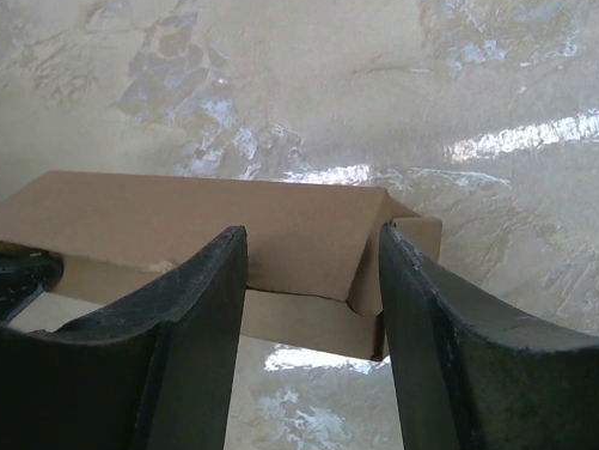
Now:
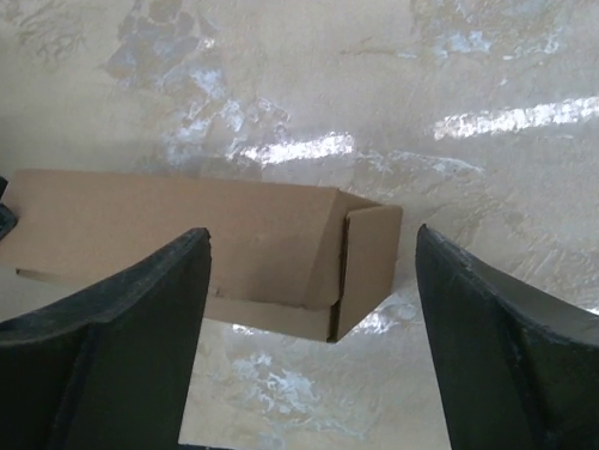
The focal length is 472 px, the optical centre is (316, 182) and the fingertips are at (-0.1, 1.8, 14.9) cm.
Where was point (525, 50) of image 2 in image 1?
[542, 56]
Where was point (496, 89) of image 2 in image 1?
[516, 97]
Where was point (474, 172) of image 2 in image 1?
[499, 185]
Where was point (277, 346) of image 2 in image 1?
[304, 381]
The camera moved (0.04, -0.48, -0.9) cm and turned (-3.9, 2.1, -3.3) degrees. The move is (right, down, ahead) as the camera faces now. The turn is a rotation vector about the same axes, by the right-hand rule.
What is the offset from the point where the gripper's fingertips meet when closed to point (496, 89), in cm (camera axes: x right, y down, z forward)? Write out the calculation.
Match in image 1: (516, 97)
Lens distortion: small
With the camera's turn undone = (516, 97) rotated by (3.9, -2.1, 3.3) degrees = (504, 76)
Disparity in y = 76 − 89 = -13 px
Pixels from centre = 76 − 182 = -106 px
Depth = (focal length × move down − pixels from centre × move ahead) ÷ disparity = (472 × (-0.48) − (-106) × (-0.9)) ÷ (-13) = (-226.56 − 95.4) ÷ (-13) = -321.96 ÷ (-13) = 24.8 cm
Right of the camera = (x − centre x) × depth ÷ focal length = (496 − 316) × 24.8 ÷ 472 = 9.5 cm
Down from the camera = (y − centre y) × depth ÷ focal length = (89 − 182) × 24.8 ÷ 472 = -4.9 cm
Offset = (right, down, depth) − fingertips = (9.5, -4.9, 24.8) − (-0.1, 1.8, 14.9) = (9.6, -6.7, 9.9) cm
Between the fingers? no
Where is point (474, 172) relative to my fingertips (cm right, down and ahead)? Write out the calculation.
Match in image 1: (499, 185)
Lens distortion: small
With the camera's turn undone = (499, 185) rotated by (3.9, -2.1, 3.3) degrees = (480, 163)
Disparity in y = 163 − 172 = -9 px, too small to triangulate
Depth ≈ 24.7 cm
Right of the camera = (x − centre x) × depth ÷ focal length = (474 − 316) × 24.7 ÷ 472 = 8.3 cm
Down from the camera = (y − centre y) × depth ÷ focal length = (172 − 182) × 24.7 ÷ 472 = -0.5 cm
Offset = (right, down, depth) − fingertips = (8.3, -0.5, 24.7) − (-0.1, 1.8, 14.9) = (8.4, -2.3, 9.8) cm
Between the fingers? no
